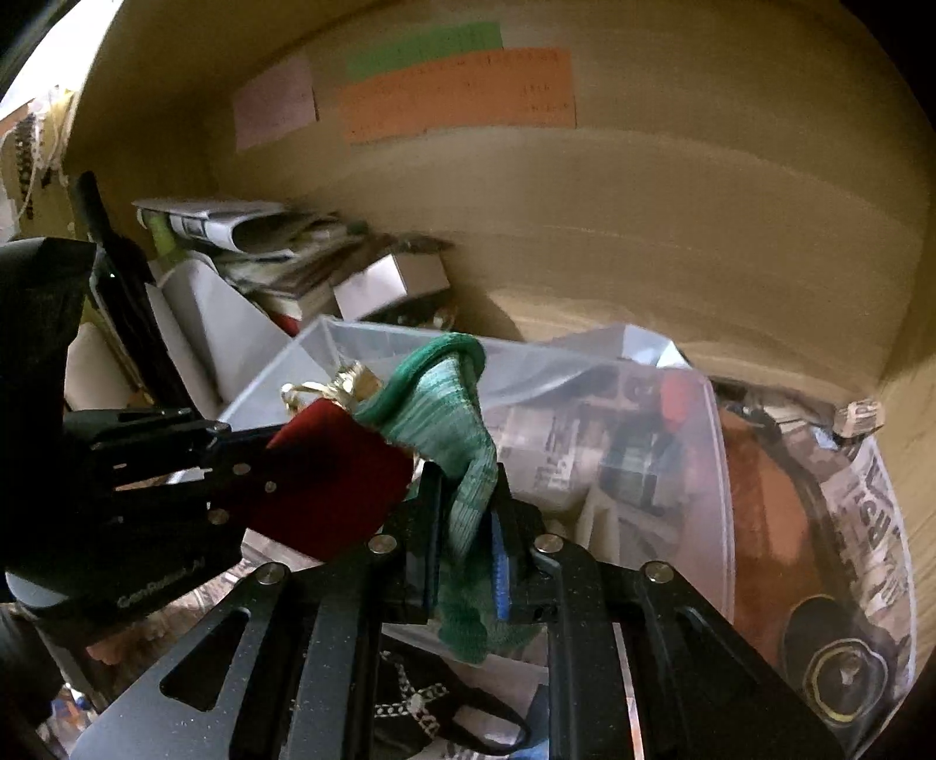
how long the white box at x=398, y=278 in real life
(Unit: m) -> approximately 0.095 m
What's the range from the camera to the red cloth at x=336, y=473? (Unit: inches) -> approximately 5.7 in
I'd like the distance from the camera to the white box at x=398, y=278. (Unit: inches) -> approximately 10.1 in
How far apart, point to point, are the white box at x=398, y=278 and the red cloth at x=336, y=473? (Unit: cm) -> approximately 16.3 cm
